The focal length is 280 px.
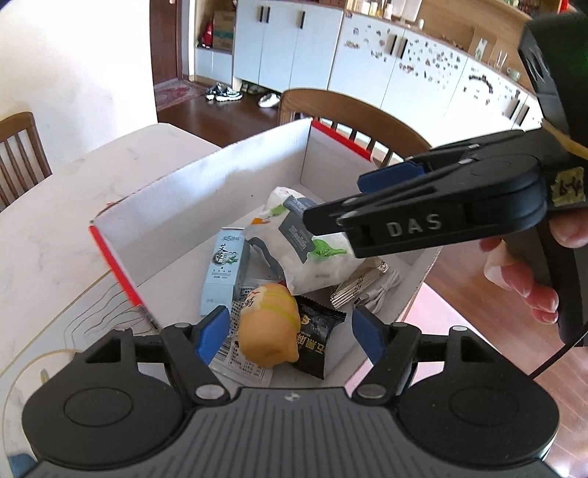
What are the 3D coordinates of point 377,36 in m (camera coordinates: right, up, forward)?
(0.515, 1.262, 1.250)

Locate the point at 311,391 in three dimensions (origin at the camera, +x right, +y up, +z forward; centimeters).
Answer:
(0.5, -3.5, 6.0)

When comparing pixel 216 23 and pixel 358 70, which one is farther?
pixel 216 23

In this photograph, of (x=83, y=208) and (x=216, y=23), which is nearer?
(x=83, y=208)

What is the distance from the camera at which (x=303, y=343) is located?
22.1cm

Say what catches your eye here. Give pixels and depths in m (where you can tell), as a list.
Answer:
- pale marble counter [56,206]
- black snack sachet [315,338]: 0.225 m
- coiled white cable [382,290]

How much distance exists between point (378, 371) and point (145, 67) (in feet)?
4.23

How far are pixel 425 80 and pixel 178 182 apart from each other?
1.64 m

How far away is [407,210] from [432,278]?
136.8 centimetres

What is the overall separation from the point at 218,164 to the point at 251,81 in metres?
2.26

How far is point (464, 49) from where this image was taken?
1.11m

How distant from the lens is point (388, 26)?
1162mm

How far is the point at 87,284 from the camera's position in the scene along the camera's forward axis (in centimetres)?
25.0

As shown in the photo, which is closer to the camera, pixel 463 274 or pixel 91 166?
pixel 91 166

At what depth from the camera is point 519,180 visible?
0.206ft

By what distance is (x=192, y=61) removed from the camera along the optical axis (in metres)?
2.25

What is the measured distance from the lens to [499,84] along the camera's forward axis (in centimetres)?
98.6

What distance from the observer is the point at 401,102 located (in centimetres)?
144.8
